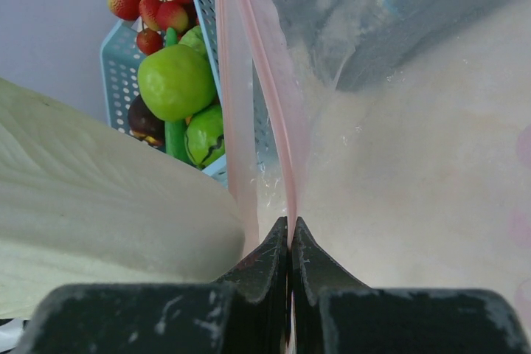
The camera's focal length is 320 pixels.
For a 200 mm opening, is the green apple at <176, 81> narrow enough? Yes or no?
yes

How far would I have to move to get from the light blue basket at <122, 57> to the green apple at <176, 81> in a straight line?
roughly 24.9 cm

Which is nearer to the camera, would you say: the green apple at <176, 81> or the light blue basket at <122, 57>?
The green apple is closer to the camera.

